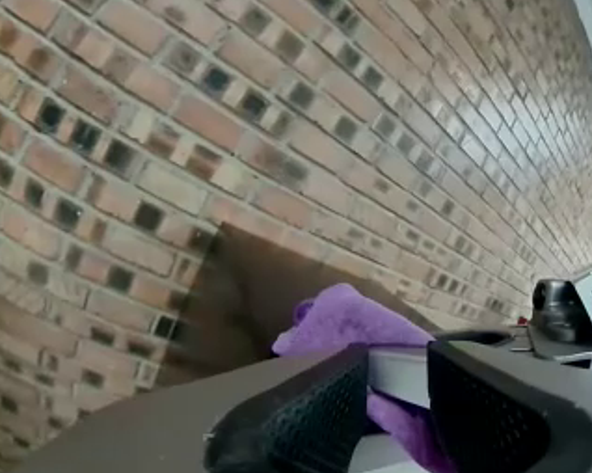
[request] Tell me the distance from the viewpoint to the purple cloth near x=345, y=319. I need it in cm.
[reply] 18.3 centimeters.
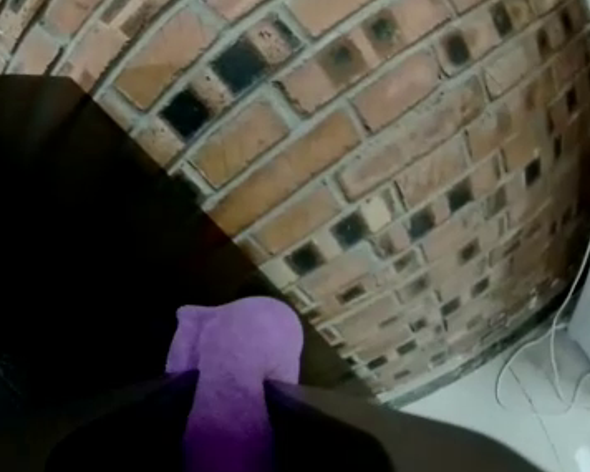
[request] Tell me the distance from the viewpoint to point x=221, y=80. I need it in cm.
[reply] 22.5 centimeters.
